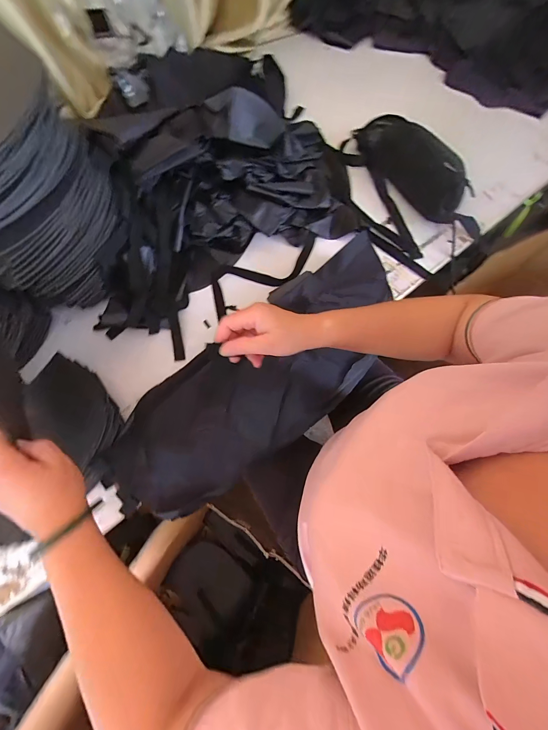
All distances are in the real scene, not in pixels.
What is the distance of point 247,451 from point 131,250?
1.369 ft

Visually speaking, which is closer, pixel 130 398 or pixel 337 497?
pixel 337 497

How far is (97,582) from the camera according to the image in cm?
28.5

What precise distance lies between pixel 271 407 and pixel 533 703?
0.40 metres

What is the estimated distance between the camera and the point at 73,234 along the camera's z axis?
464mm

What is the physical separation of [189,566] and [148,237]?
0.98 meters

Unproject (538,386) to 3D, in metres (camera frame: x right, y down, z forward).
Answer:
(0.190, 0.015, 0.212)

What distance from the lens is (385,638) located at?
0.17 metres

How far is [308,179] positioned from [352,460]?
0.60 meters

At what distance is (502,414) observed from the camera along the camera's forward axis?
8.69 inches

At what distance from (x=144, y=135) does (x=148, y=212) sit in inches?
5.48

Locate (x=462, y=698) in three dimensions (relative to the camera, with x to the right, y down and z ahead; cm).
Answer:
(8.4, 14.8, 13.1)

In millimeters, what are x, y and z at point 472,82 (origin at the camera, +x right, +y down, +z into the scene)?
(508, -724, 756)

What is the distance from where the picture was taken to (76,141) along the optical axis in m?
0.42

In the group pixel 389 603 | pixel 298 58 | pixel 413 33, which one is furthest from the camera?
pixel 298 58

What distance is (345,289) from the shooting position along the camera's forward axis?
522 mm

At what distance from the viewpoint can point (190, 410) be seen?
48.7 cm

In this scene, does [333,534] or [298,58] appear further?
[298,58]

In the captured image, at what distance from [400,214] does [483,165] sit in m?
0.21

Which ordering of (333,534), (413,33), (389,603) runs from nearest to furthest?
(389,603), (333,534), (413,33)

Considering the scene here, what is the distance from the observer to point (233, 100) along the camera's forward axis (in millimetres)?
519

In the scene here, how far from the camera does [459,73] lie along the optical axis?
2.497 ft

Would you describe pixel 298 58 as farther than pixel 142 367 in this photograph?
Yes
